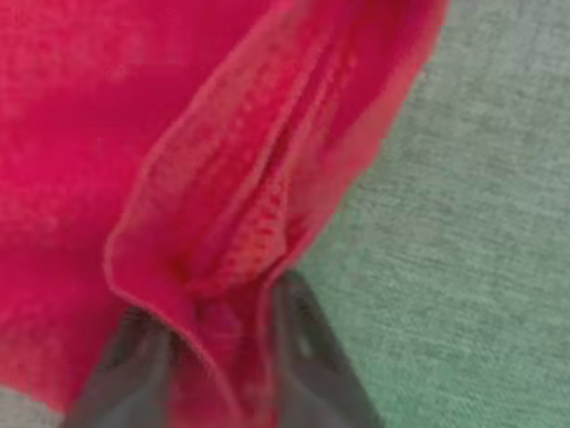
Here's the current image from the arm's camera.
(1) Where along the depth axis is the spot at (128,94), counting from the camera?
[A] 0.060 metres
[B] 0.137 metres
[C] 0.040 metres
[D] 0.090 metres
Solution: D
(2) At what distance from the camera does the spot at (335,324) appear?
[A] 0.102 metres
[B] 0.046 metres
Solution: A
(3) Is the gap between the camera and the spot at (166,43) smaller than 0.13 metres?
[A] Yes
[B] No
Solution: A
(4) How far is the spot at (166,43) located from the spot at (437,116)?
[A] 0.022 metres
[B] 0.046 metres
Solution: B
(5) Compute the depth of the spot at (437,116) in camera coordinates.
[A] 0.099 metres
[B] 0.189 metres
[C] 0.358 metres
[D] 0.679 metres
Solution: A
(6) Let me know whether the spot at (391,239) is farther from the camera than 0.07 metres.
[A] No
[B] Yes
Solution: B
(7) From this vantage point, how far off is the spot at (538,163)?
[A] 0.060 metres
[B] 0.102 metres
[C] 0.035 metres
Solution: B
